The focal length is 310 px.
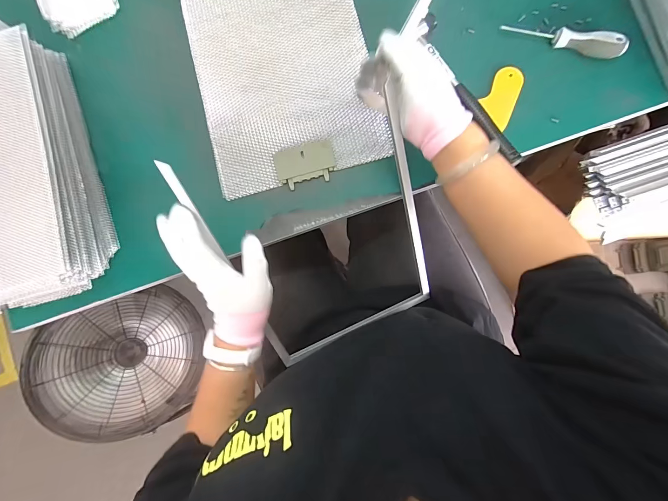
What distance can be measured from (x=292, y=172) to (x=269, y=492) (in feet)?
1.202

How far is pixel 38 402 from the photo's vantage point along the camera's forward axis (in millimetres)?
814

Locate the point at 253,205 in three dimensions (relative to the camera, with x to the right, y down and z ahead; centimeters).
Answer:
(-11.6, -6.5, 45.2)

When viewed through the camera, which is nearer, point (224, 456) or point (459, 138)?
point (224, 456)

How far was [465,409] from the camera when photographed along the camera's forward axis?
242mm

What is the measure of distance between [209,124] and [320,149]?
0.167 metres

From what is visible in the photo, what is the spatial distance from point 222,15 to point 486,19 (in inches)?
15.36

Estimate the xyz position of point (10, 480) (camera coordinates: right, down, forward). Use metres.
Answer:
(-1.465, 1.040, 1.424)

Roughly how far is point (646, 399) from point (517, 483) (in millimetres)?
100

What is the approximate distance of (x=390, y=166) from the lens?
441 millimetres

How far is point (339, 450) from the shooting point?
0.774 feet

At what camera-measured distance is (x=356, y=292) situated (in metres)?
0.584

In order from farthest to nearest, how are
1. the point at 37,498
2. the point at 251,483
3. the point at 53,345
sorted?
the point at 37,498 → the point at 53,345 → the point at 251,483

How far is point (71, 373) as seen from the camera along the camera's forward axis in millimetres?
849

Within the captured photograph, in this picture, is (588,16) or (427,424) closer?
(427,424)

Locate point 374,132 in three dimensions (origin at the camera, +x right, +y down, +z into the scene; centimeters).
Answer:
(5.7, -16.7, 44.6)

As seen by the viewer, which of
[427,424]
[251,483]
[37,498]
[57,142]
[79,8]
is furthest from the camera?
[37,498]

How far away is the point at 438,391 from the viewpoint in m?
0.263

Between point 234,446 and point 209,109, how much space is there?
0.432 meters

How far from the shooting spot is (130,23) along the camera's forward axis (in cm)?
50.1

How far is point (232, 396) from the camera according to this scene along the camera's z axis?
0.381 metres

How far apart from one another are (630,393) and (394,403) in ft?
0.523

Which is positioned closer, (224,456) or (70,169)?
(224,456)
